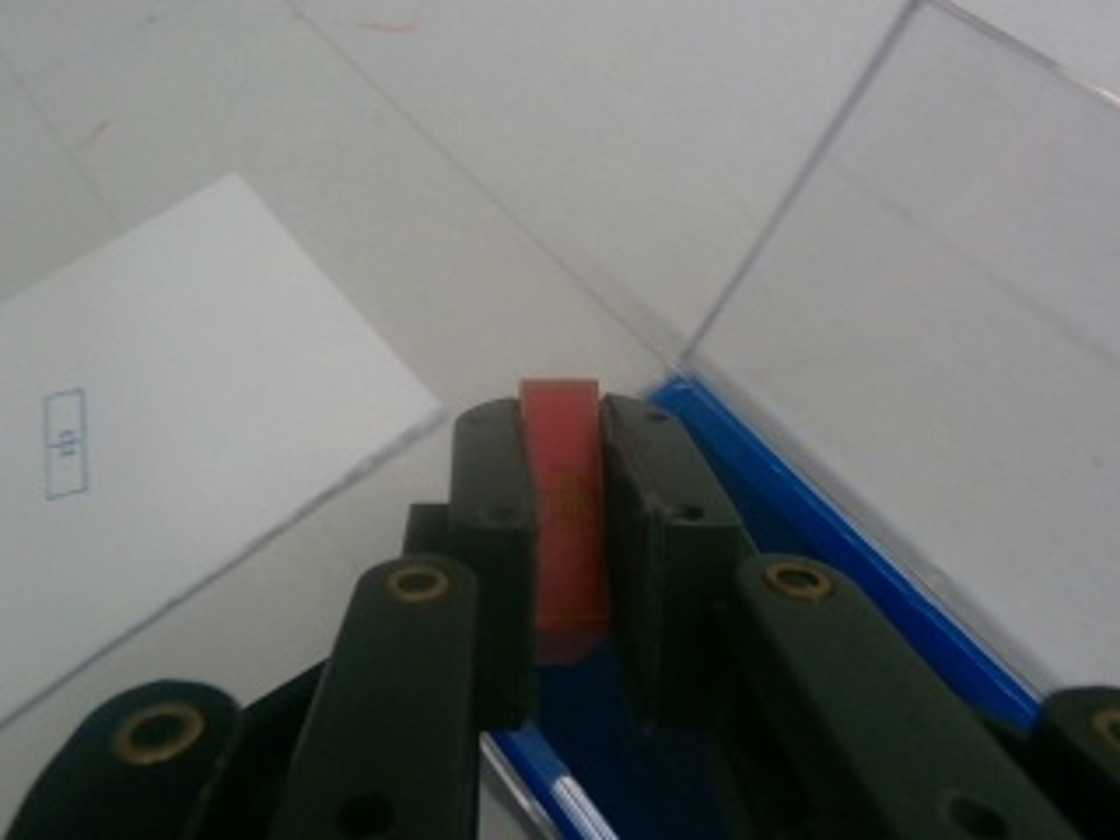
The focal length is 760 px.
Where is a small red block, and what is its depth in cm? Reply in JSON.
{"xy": [561, 509], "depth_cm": 9.7}
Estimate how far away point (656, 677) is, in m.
0.08
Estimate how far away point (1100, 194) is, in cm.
21.3
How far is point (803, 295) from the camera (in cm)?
20.1
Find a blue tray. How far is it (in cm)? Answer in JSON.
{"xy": [820, 540], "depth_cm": 15.3}
